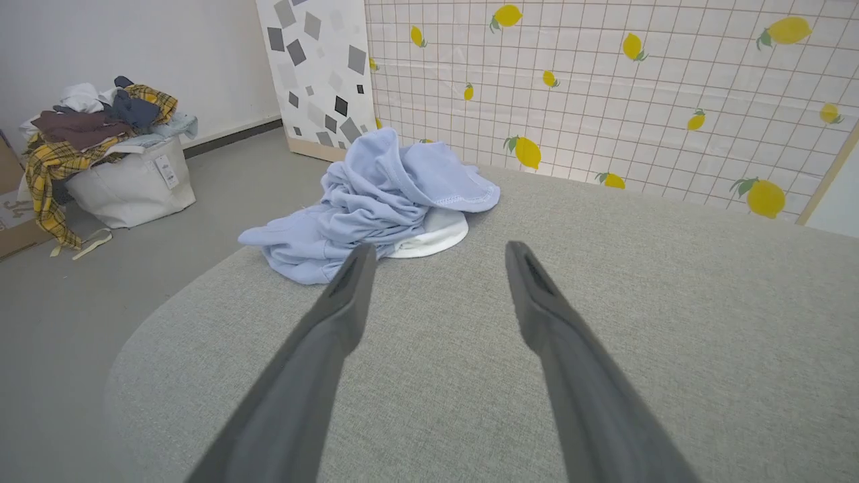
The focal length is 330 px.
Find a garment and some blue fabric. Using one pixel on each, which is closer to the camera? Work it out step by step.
Garment: pixel (82, 128), depth ≈ 84.5 cm
Blue fabric: pixel (392, 180), depth ≈ 29.9 cm
Compare the depths: 29.9 < 84.5
Answer: blue fabric
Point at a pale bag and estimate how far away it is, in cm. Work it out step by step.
Position in the image: (135, 190)
Opposite edges: (121, 160), (144, 222)
Apparent size = √((144 - 121)² + (222 - 160)²) = 66 px
Real size ≈ 20.8 cm
Distance = focal length · real size / apparent size = 330 · 20.8 / 66 = 104.0 cm
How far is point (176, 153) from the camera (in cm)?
108.7
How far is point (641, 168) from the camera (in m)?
0.817
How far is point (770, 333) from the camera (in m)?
0.234
